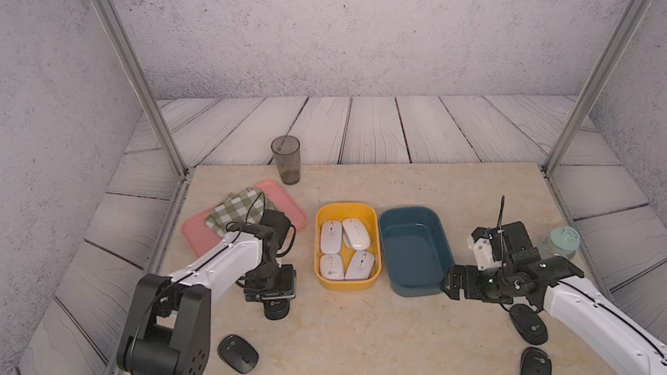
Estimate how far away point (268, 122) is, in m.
1.150
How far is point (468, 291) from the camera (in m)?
0.741
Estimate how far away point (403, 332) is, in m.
0.898
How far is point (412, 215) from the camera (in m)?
1.042
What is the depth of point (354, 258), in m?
1.008
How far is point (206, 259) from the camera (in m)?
0.559
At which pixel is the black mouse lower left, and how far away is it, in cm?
(233, 350), 84.9 cm
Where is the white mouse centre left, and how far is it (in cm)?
(330, 231), 105.0 cm
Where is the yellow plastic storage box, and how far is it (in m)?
(366, 213), 1.050 m
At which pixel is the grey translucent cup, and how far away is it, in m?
(287, 149), 1.180 m
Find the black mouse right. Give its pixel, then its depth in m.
(535, 364), 0.824 m
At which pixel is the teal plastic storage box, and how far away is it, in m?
(413, 254), 1.172 m
